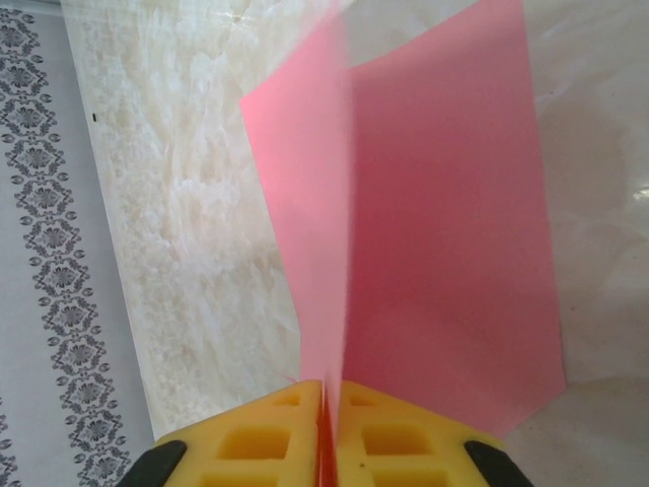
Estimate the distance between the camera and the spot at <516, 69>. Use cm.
9.1 cm.

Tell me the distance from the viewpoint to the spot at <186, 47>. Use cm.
23.8 cm.

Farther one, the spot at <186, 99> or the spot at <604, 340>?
The spot at <186, 99>.

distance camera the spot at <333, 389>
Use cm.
8.3 cm.

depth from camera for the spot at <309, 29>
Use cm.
14.6 cm.

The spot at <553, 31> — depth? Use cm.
8.4 cm.

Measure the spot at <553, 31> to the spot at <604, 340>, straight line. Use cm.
6.8 cm.

